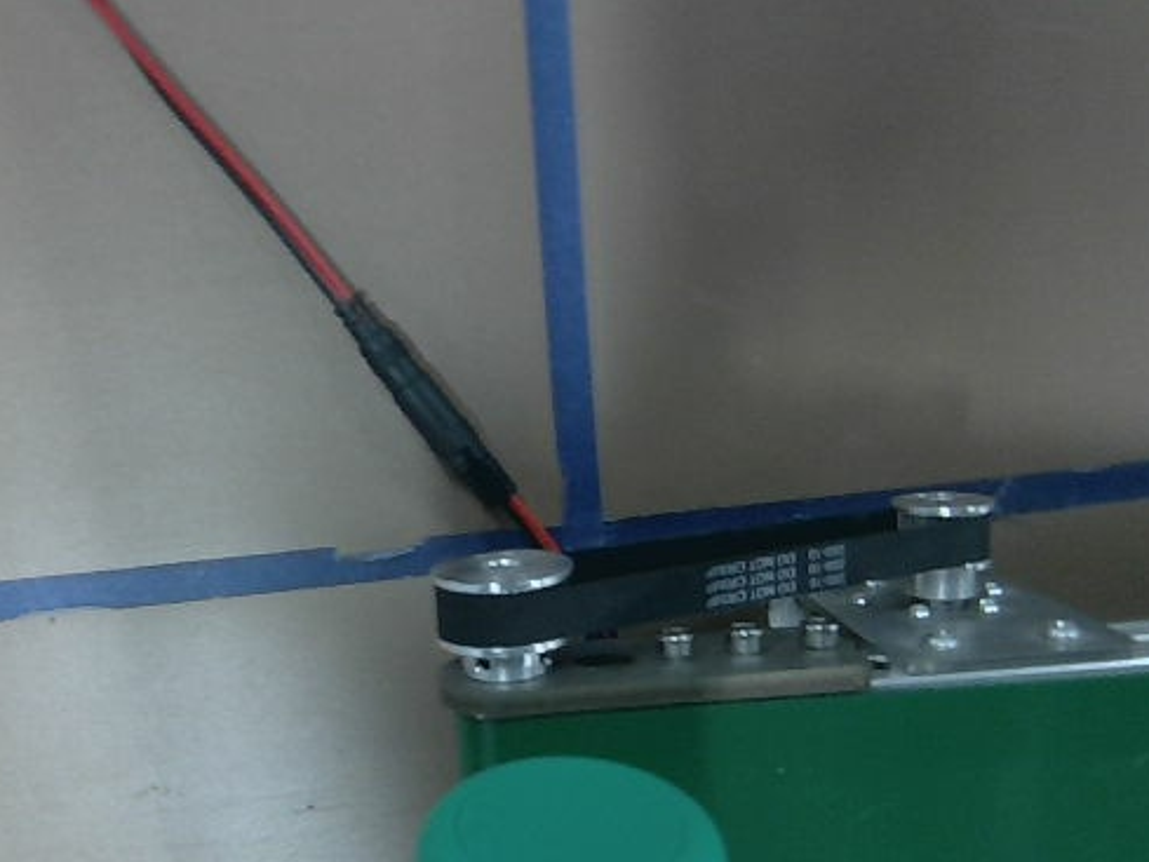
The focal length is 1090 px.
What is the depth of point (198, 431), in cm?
26.4
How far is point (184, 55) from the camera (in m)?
0.244
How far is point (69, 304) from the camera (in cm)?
25.6
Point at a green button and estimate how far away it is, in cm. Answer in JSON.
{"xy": [553, 856], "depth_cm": 14.2}
